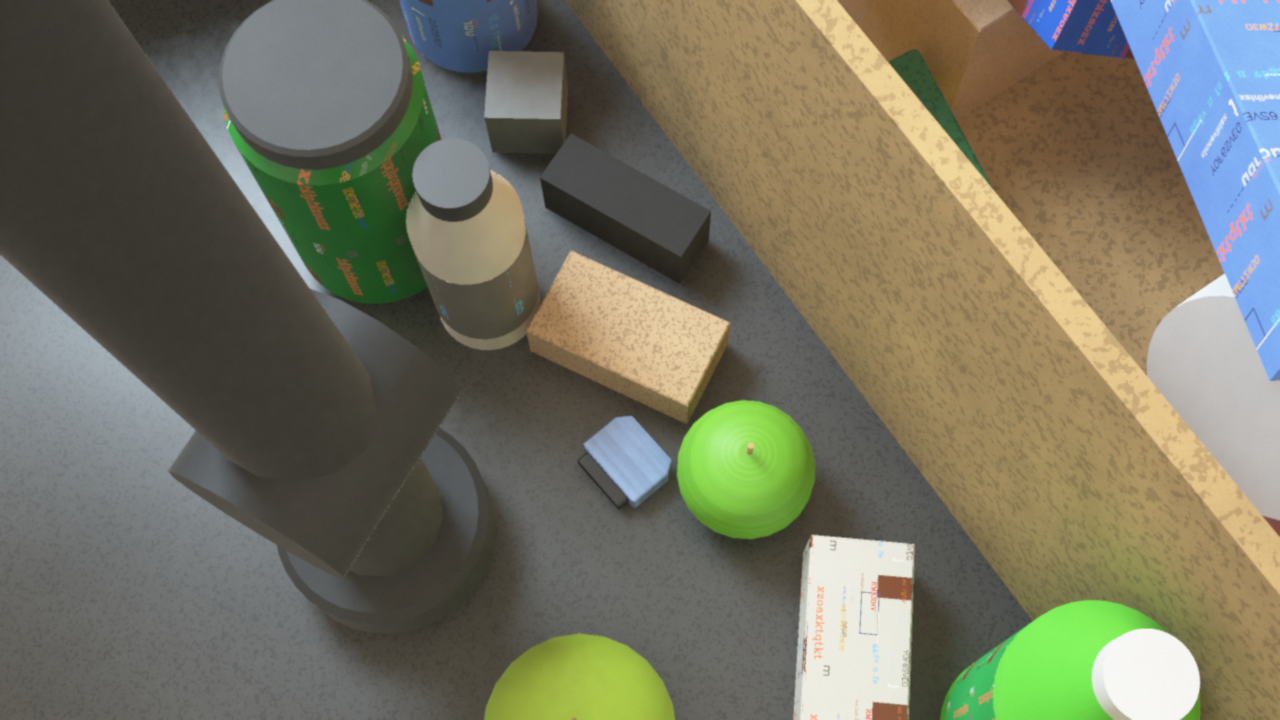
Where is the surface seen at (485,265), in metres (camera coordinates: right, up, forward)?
(-0.063, 0.039, 0.615)

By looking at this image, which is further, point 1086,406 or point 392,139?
point 392,139

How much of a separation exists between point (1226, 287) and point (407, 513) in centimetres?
30.9

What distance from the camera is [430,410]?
20.46 inches

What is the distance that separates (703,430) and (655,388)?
0.037 metres

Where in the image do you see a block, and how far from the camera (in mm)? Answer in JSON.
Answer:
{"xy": [625, 208], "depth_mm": 692}

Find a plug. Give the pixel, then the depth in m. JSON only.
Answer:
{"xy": [625, 462], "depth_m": 0.675}

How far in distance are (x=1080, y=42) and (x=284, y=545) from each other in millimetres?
379

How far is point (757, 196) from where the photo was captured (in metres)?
0.668

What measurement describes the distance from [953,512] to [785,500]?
90 millimetres

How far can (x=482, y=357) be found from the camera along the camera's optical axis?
70.4cm

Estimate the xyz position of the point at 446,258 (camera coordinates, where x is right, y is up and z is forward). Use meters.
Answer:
(-0.079, 0.041, 0.610)

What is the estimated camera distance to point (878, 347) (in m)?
0.638

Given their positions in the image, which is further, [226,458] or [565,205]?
[565,205]

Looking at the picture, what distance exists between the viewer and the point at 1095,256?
2.341ft

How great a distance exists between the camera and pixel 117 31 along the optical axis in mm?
307

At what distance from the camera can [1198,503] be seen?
1.497ft

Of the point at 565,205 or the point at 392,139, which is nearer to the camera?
the point at 392,139

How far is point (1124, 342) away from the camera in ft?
2.294
